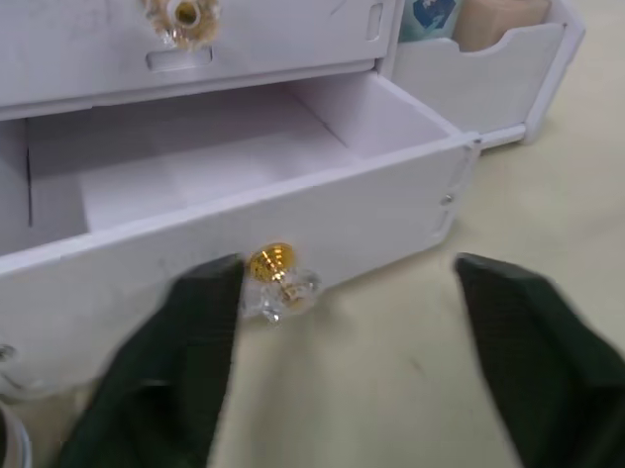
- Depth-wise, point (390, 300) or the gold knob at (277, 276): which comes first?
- The gold knob at (277, 276).
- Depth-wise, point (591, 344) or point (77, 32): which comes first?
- Point (591, 344).
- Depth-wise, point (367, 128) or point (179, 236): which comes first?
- Point (179, 236).
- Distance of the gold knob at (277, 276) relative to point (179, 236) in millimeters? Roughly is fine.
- Roughly 31 mm.
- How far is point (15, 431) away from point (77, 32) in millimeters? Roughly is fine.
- Roughly 104 mm.
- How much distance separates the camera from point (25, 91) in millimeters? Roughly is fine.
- Roughly 109 mm.
